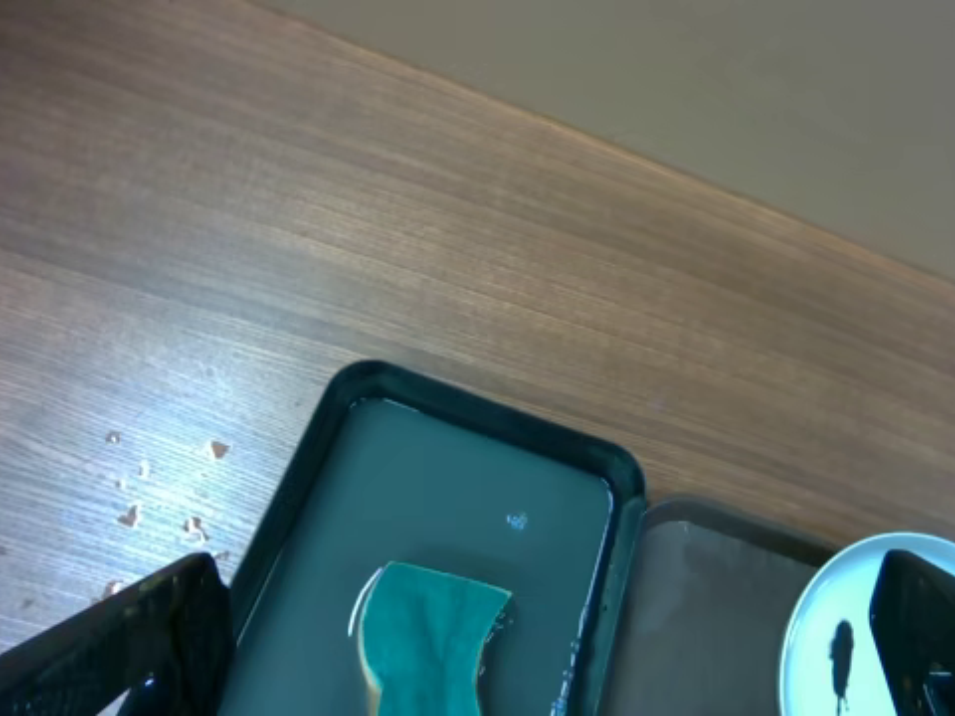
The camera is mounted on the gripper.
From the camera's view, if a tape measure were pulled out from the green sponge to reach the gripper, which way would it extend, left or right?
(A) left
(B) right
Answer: (B)
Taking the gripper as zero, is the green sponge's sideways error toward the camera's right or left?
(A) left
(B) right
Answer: (A)
